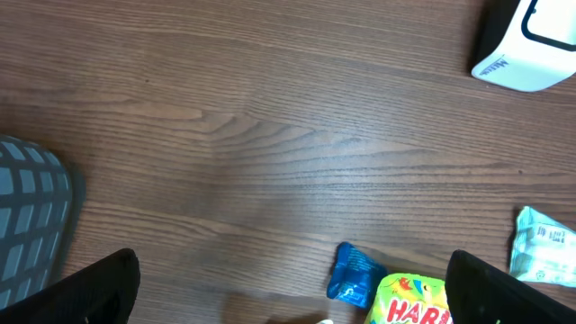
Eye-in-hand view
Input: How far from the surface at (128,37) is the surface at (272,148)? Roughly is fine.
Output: 8 inches.
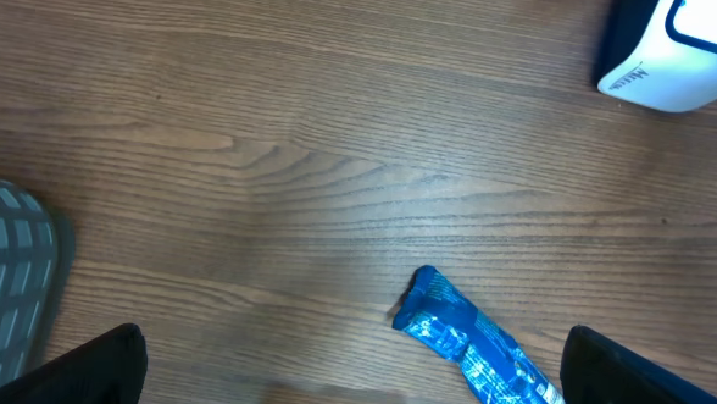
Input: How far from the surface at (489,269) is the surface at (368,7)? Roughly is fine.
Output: 10 inches.
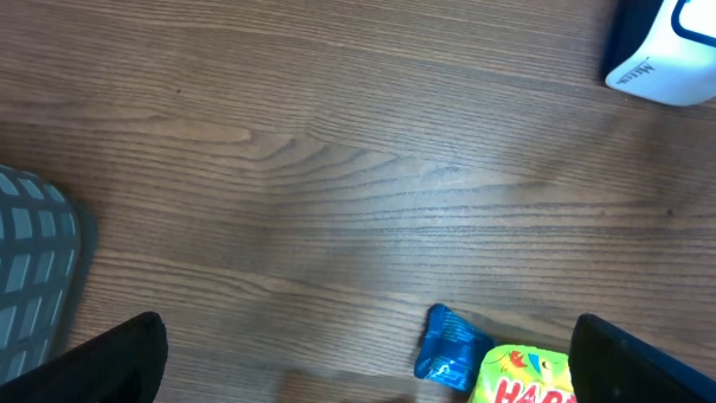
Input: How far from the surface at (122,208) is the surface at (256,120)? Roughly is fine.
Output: 5 inches.
